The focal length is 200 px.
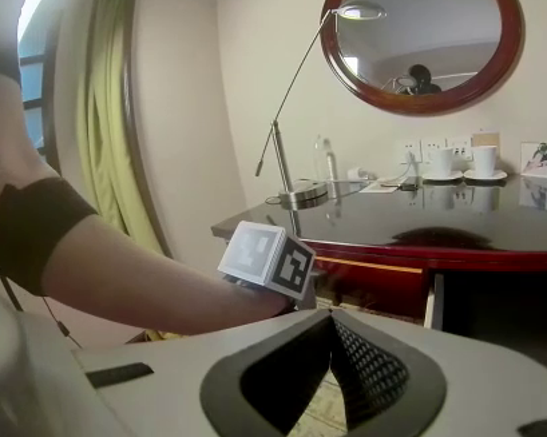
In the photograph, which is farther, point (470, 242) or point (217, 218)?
point (217, 218)

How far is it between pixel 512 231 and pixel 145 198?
1279mm

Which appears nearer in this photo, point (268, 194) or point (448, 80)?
point (448, 80)

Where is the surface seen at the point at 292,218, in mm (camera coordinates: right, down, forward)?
(48, 0, 530)

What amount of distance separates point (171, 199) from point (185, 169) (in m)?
0.184

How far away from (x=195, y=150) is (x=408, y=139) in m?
1.108

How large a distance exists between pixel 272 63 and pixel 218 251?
113.5cm

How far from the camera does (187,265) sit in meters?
1.157

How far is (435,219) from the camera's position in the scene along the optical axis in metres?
0.298

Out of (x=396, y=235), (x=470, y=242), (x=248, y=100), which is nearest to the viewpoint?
(x=470, y=242)

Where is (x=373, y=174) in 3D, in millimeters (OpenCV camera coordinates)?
(420, -189, 773)

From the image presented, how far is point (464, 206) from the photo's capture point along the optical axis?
30.3cm

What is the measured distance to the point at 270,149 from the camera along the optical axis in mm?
1126

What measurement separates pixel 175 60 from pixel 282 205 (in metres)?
1.113

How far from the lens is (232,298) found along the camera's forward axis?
0.669 feet

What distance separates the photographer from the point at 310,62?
78.8 cm

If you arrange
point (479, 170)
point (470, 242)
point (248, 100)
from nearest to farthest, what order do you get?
point (470, 242), point (479, 170), point (248, 100)

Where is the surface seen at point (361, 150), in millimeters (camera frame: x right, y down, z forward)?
(368, -294, 775)

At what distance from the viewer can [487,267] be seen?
170mm

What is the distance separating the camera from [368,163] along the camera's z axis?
0.774 m

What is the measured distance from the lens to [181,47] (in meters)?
0.994

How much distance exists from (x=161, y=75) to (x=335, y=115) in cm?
98.4

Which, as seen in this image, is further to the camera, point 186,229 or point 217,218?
point 217,218
